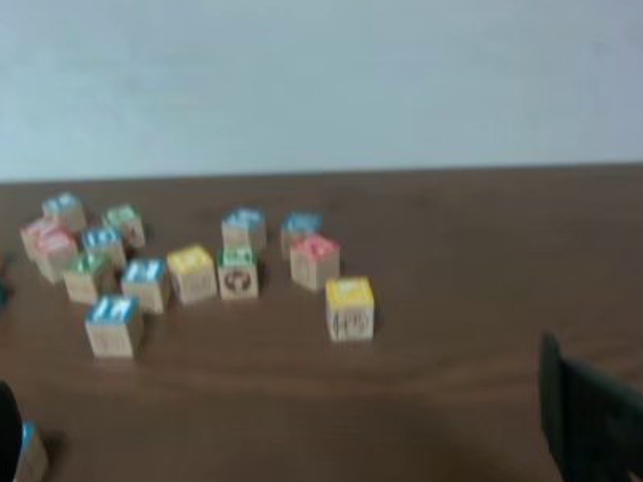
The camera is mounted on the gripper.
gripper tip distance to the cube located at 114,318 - 28cm.
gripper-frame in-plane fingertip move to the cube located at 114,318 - 10cm left / 13cm down.
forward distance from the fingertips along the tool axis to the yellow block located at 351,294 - 23cm.
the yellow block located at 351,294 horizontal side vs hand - Right.
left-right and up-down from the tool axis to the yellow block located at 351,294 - 6cm right / 12cm down.
